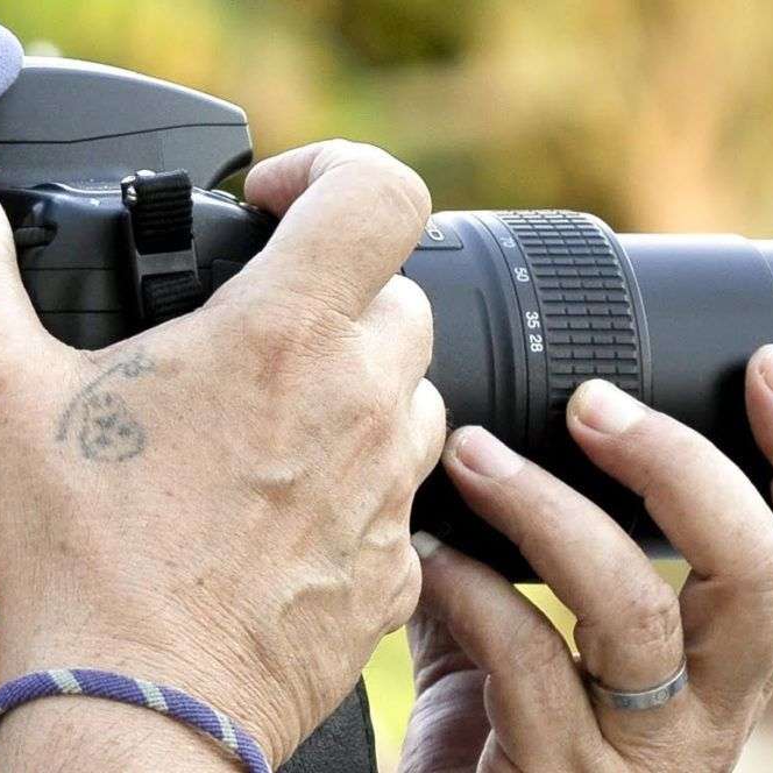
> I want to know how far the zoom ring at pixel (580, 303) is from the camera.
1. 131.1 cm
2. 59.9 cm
2
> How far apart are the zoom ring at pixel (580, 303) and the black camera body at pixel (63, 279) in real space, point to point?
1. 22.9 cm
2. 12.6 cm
2
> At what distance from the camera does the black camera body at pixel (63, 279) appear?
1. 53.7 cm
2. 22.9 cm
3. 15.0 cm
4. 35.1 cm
1
